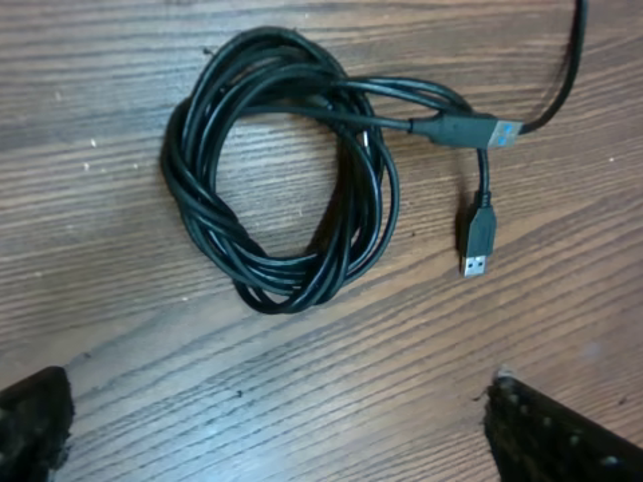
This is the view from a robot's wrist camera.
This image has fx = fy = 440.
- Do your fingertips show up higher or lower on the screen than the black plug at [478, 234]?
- Lower
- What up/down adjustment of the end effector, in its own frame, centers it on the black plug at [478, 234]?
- Down: 2.7 cm
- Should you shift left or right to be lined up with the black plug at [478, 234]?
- Right!
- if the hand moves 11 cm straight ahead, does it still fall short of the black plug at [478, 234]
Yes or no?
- yes
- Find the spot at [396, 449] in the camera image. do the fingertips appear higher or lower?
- Higher
